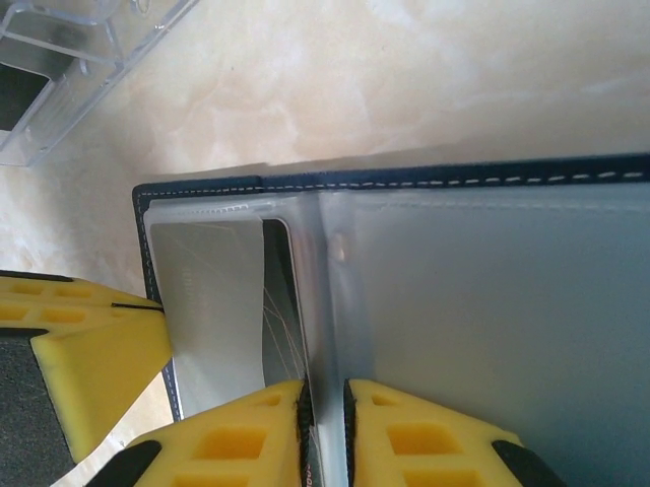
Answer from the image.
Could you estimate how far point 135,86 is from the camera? about 12.2 centimetres
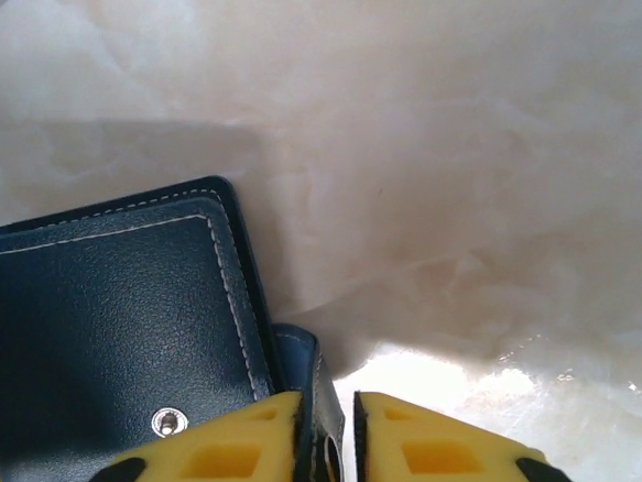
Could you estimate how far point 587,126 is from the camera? about 8.5 centimetres
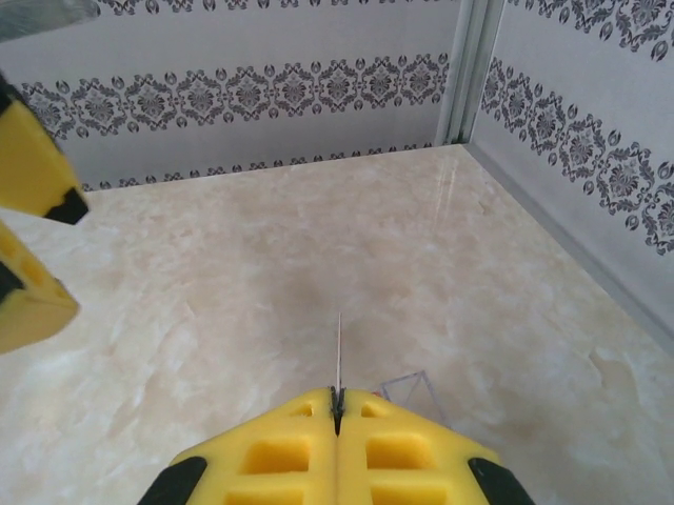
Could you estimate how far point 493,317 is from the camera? about 35.4 centimetres
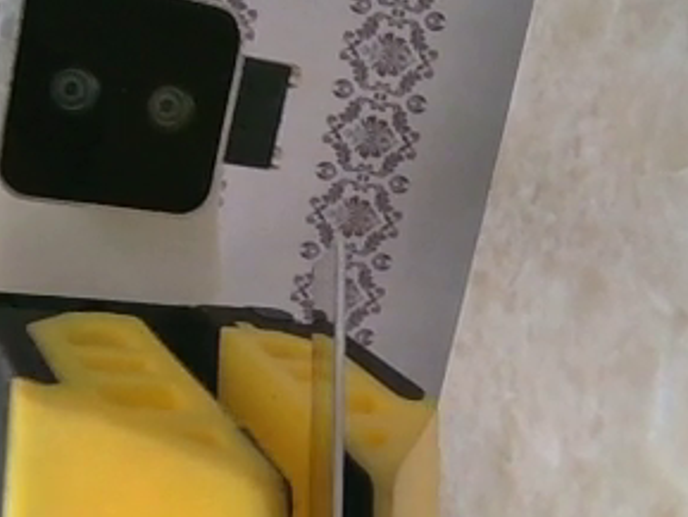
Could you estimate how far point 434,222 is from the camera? about 70.2 centimetres
